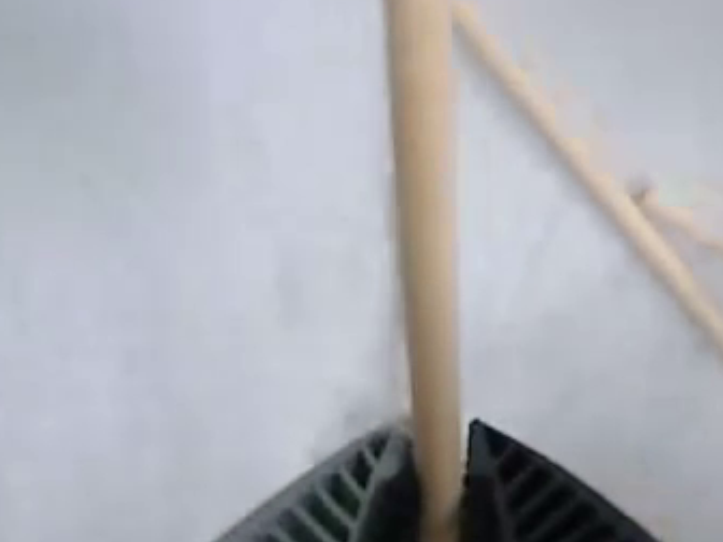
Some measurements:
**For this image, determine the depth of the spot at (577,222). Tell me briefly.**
Measured from the camera, the spot at (577,222) is 19.9 centimeters away.

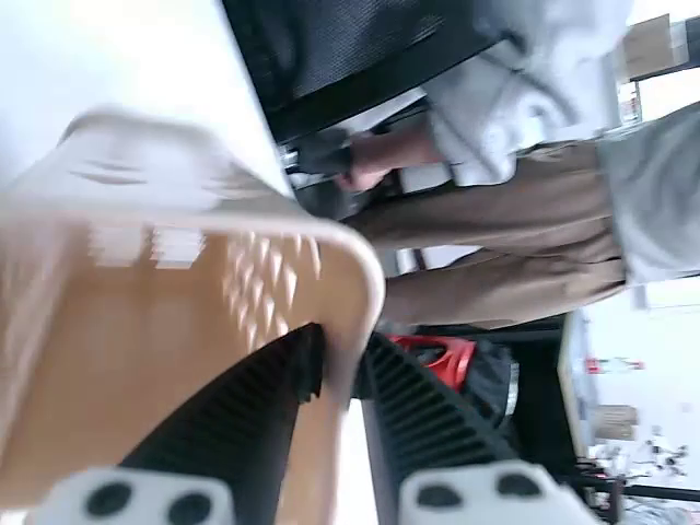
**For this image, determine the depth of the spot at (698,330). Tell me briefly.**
Measured from the camera, the spot at (698,330) is 259.4 centimeters away.

